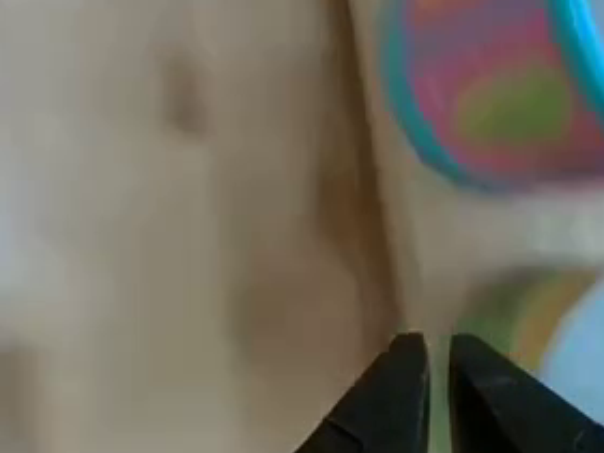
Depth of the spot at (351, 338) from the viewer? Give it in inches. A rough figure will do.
7 inches
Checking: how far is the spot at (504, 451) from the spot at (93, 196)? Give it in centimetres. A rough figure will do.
12 centimetres
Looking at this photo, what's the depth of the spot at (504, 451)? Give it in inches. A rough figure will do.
3 inches
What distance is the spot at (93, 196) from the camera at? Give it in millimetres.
170 millimetres
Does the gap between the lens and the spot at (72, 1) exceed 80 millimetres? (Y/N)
Y
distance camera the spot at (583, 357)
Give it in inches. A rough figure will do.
5 inches
